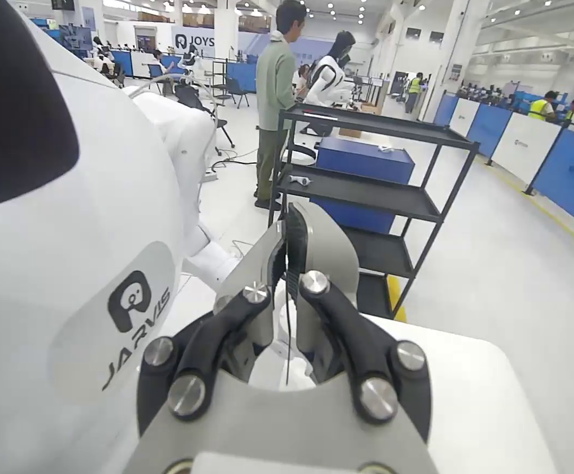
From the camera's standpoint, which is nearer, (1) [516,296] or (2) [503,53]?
(1) [516,296]

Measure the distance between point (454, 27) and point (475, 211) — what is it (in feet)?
11.731

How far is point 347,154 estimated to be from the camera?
5.852 feet

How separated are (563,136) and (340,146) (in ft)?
12.718

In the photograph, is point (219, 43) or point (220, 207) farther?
point (219, 43)

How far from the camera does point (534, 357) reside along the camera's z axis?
159.8cm

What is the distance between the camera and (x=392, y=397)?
0.195ft

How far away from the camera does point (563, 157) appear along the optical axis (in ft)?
11.251

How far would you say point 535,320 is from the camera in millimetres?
1858

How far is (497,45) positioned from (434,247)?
6072mm

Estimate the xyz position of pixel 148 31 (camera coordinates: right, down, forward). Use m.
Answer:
(-2.829, -4.227, 4.760)

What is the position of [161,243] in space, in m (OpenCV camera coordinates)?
(-0.094, 0.005, 0.194)

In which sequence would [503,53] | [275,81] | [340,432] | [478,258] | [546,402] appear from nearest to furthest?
[340,432] → [546,402] → [275,81] → [478,258] → [503,53]

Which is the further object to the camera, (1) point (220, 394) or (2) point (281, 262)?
(2) point (281, 262)

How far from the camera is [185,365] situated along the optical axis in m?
0.066

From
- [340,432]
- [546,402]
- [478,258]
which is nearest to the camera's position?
[340,432]

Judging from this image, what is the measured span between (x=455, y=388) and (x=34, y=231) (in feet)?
2.725

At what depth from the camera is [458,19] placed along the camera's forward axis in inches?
164.06

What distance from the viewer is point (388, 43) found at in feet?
18.737

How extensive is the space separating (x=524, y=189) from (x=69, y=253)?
5.675 m

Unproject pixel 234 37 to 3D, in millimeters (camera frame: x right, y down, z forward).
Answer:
(-1113, -4416, 5321)

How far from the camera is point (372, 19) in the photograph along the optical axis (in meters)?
5.512

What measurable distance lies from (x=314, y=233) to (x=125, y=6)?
7468mm
